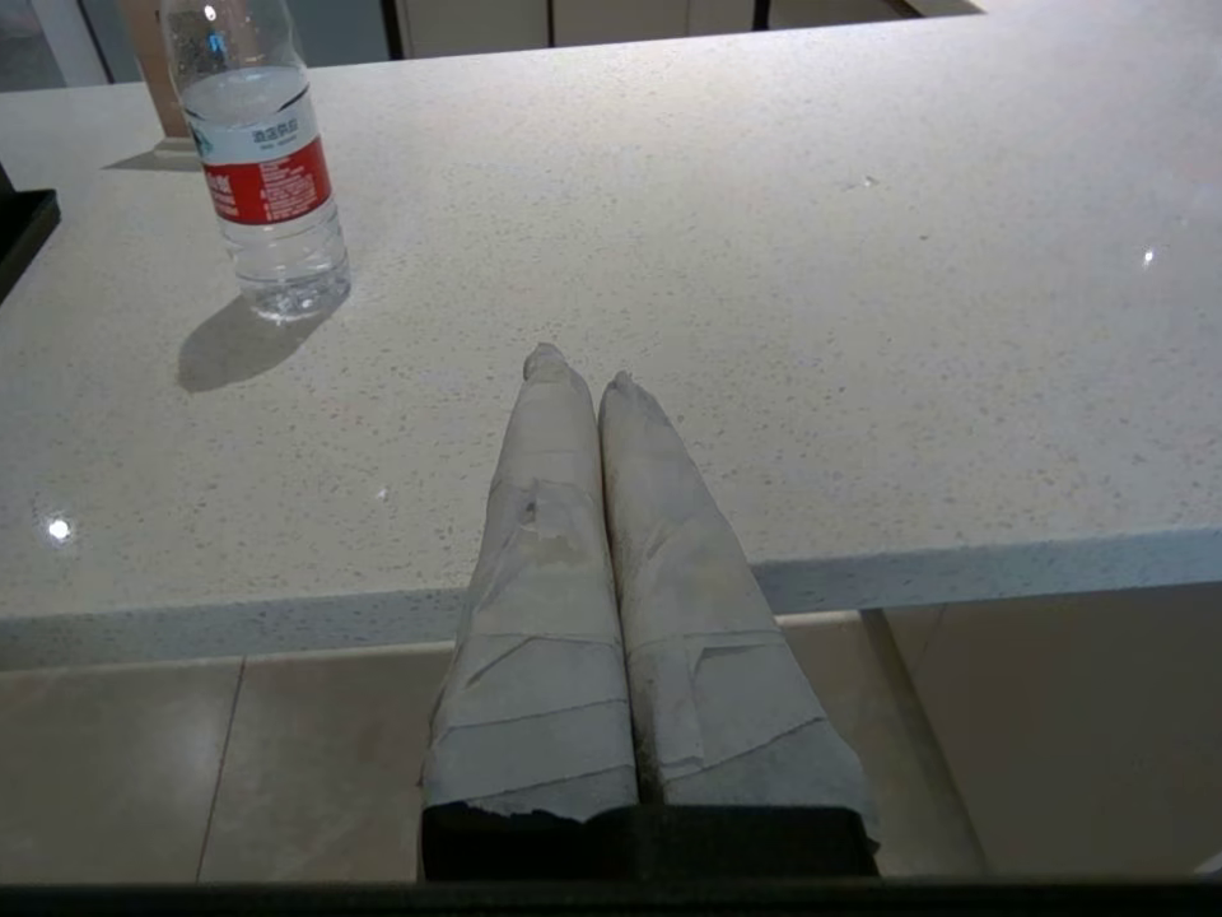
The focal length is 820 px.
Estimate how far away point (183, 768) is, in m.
1.207
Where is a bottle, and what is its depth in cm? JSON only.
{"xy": [229, 36], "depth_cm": 37.0}
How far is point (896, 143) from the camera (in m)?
0.573
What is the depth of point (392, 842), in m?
1.124
